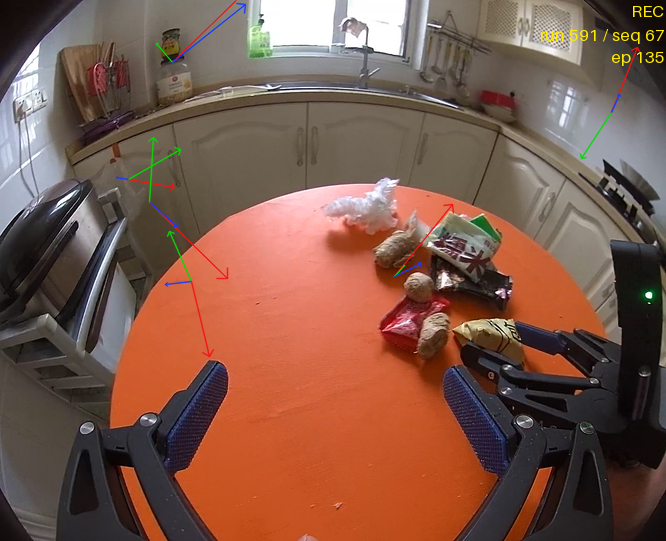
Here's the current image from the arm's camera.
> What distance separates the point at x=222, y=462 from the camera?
Roughly 15.1 centimetres.
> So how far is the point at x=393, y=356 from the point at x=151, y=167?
Close to 93.3 centimetres.
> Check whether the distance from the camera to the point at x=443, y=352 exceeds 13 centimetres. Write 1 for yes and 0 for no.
1
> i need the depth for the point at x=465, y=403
About 9.2 centimetres.
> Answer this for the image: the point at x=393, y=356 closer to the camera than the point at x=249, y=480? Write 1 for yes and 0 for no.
0
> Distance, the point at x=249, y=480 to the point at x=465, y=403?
approx 15.4 centimetres
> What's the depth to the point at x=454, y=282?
Its depth is about 26.1 centimetres.
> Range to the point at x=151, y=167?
I'd say 66.1 centimetres.
